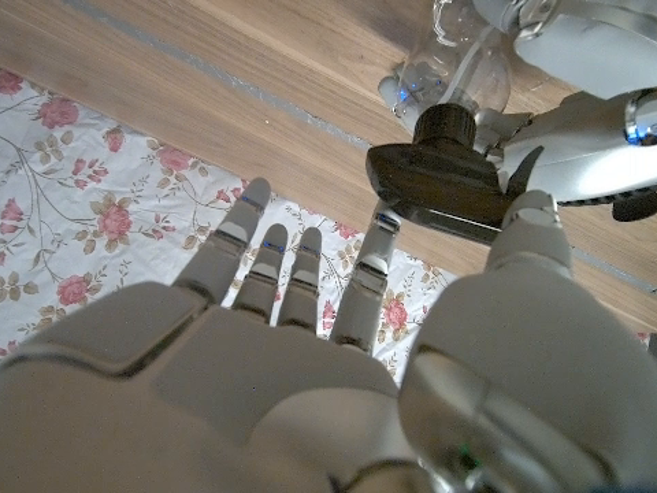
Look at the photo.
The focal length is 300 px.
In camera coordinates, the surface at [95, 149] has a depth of 22.3 inches.
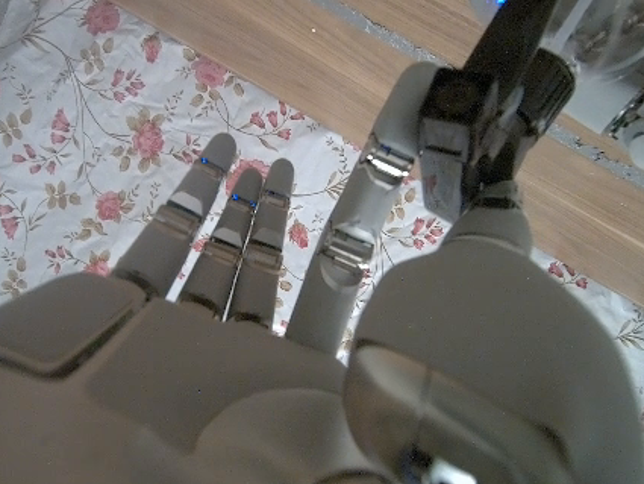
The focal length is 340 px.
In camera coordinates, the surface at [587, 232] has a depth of 20.3 inches.
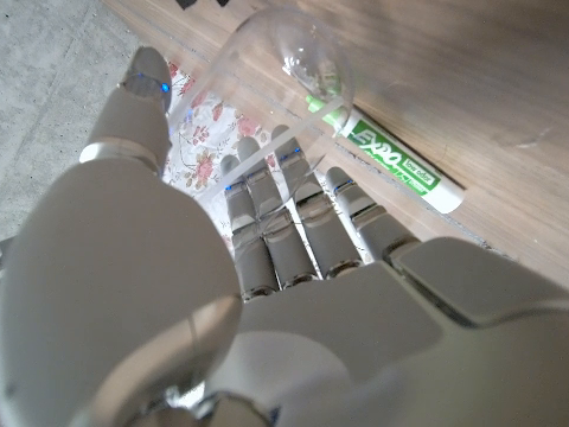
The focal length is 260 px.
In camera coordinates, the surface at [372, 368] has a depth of 2.0 inches.
